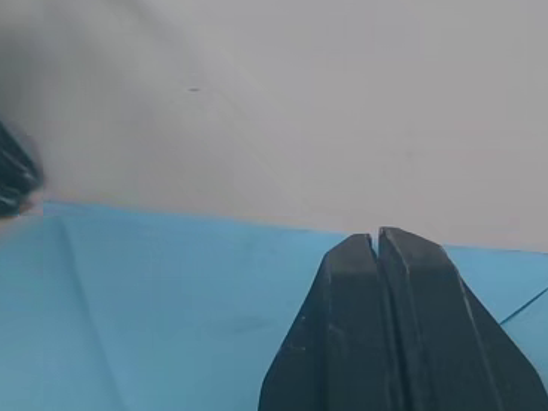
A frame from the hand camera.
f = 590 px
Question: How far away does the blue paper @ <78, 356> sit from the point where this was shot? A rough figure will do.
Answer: 11 centimetres

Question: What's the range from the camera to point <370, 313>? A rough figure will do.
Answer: 7 centimetres

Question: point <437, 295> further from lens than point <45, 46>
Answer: nope

